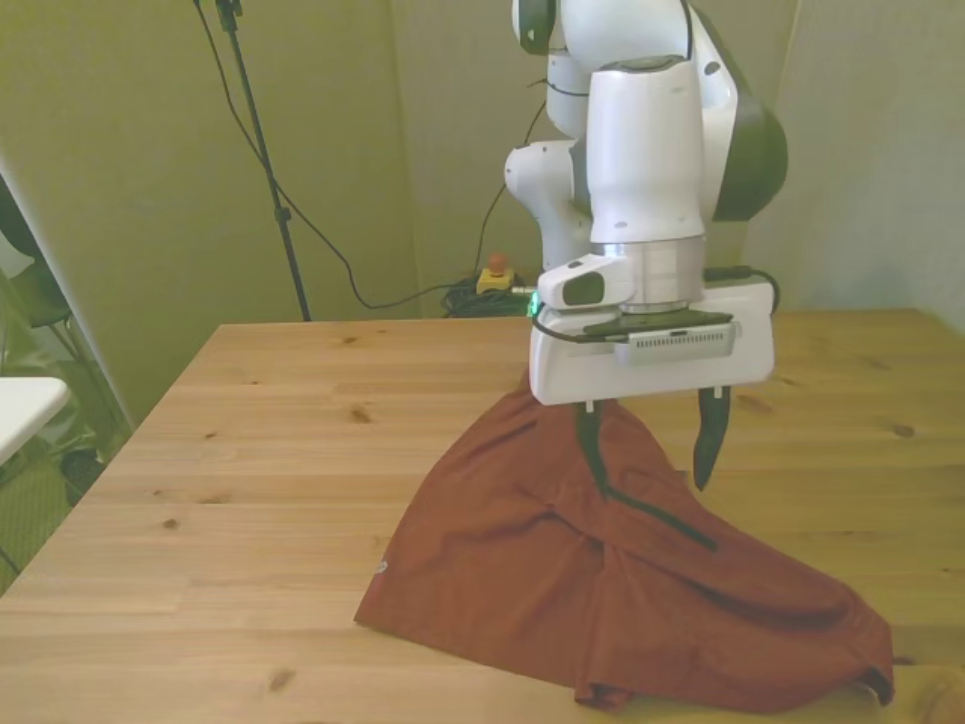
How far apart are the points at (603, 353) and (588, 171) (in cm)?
14.1
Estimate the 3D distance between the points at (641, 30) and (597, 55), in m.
0.051
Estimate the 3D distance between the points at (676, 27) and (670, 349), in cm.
33.0
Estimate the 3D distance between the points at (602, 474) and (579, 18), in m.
0.460
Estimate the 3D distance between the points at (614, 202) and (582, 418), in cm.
17.5
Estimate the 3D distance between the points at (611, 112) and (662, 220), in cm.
8.4
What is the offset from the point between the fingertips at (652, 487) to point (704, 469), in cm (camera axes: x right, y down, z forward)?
4.1, -1.9, -1.4
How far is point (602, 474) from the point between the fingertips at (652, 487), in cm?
5.3
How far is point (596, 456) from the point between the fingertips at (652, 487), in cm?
6.6
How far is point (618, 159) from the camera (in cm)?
41.4
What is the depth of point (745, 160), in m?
0.474
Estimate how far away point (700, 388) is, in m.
0.489
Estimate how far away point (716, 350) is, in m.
0.471
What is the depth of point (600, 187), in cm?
43.2
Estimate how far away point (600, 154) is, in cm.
42.4
